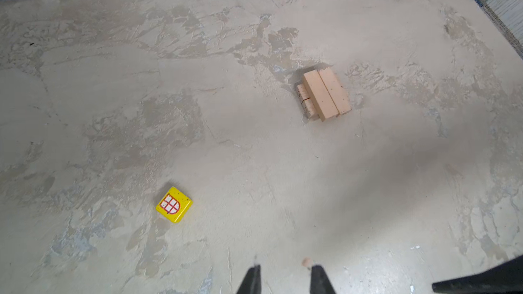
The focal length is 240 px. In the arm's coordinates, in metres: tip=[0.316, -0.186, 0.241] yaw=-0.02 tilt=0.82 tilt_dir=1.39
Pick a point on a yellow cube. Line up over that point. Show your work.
Yellow cube: at (173, 207)
Where the gripper would land: (253, 223)
Gap right in the picture ≈ -0.094 m
Gap up in the picture ≈ 0.019 m
Picture right, in the arm's axes = (cos(yaw), sin(yaw)) = (cos(-0.02), sin(-0.02)) = (1.000, -0.020)
Picture up, in the arm's axes = (-sin(yaw), cos(yaw)) = (0.020, 1.000)
Move = gap right × picture right + gap up × picture up = -0.094 × (1.000, -0.020) + 0.019 × (0.020, 1.000) = (-0.094, 0.021) m
New position = tip + move = (0.316, -0.186) + (-0.094, 0.021) = (0.222, -0.165) m
Distance to move = √((-0.094)² + 0.021²) = 0.096 m
Lined up already (within 0.02 m)? 0.096 ≥ 0.02, so no
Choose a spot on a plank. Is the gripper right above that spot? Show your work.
Plank: at (313, 83)
Where the gripper would land: (253, 223)
Gap right in the picture ≈ 0.083 m
Gap up in the picture ≈ 0.187 m
Picture right, in the arm's axes = (cos(yaw), sin(yaw)) = (cos(-0.02), sin(-0.02)) = (1.000, -0.020)
Picture up, in the arm's axes = (-sin(yaw), cos(yaw)) = (0.020, 1.000)
Move = gap right × picture right + gap up × picture up = 0.083 × (1.000, -0.020) + 0.187 × (0.020, 1.000) = (0.087, 0.185) m
New position = tip + move = (0.316, -0.186) + (0.087, 0.185) = (0.403, -0.001) m
Distance to move = √(0.087² + 0.185²) = 0.204 m
Lined up (within 0.02 m)? 0.204 ≥ 0.02, so no
